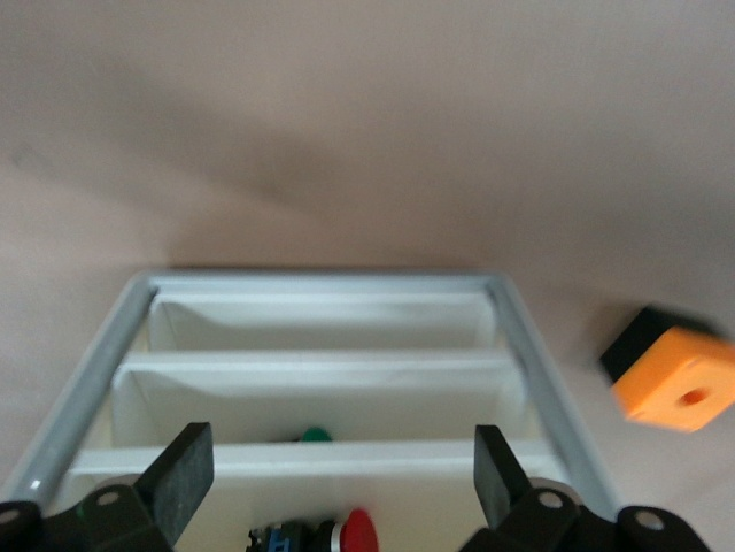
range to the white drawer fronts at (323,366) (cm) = 28
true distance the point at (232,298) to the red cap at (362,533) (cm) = 18
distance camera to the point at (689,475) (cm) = 55
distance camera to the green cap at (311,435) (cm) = 32
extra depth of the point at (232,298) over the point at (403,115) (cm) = 5
